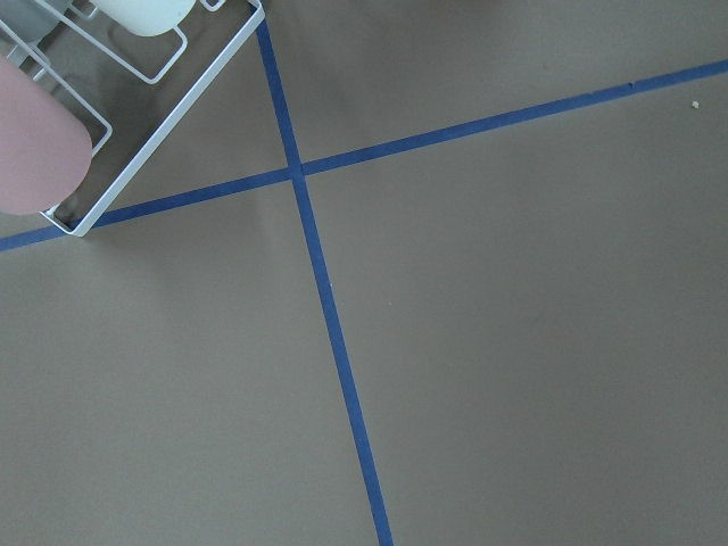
1. What's the straight distance from point (9,93) over to point (695,26)?
a: 273 mm
b: 472 mm
c: 817 mm
d: 1413 mm
b
2. Range to point (511,374)?
a: 804 mm
b: 270 mm
c: 559 mm
d: 389 mm
d
3. Depth to point (536,325), please.
a: 266 mm
b: 391 mm
b
4. Taking 960 mm as the threshold, is point (197,377) beyond it from the camera?
a: No
b: Yes
a
